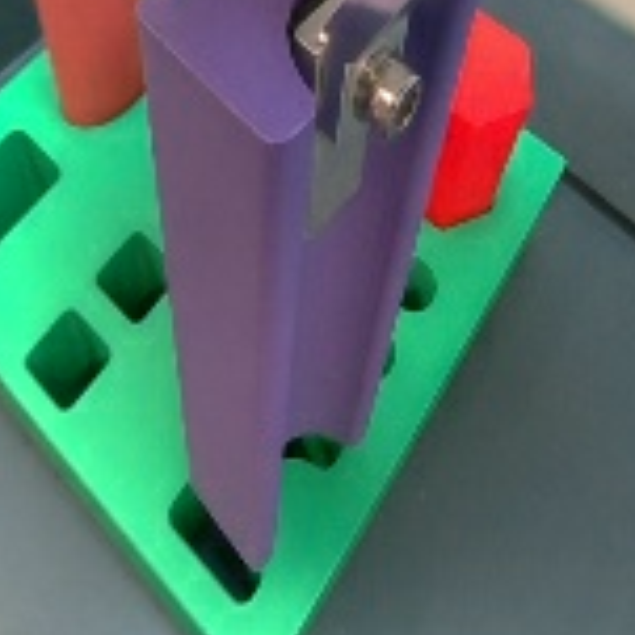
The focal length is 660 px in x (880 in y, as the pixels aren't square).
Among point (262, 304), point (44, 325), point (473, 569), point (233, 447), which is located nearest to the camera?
point (262, 304)

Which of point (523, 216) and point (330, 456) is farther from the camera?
point (523, 216)

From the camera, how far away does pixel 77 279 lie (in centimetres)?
27.0

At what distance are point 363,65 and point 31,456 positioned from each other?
23.7 cm

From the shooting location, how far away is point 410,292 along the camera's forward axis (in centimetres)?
31.0

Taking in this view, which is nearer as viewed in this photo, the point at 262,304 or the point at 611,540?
the point at 262,304

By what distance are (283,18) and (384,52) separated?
0.75 inches

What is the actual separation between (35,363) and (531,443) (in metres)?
0.23

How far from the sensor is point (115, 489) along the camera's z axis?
0.24m

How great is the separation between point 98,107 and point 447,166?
0.16m

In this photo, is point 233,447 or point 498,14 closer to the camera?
point 233,447

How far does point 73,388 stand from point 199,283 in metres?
0.17

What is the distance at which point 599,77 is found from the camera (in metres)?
0.36

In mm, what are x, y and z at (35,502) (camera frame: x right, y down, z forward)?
(-126, 62, 283)

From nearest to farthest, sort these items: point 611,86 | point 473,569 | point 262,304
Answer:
point 262,304 < point 473,569 < point 611,86

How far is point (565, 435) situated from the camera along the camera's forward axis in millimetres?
325

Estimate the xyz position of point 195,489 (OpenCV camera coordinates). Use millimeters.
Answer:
(-44, 46, 235)

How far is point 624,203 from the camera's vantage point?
367 millimetres

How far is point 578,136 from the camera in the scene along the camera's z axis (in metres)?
0.37

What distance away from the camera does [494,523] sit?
0.999 ft

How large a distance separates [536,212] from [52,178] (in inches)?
8.98

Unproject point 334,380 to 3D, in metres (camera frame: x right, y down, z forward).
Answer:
(0.005, 0.016, 0.225)

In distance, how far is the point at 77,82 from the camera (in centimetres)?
28.2
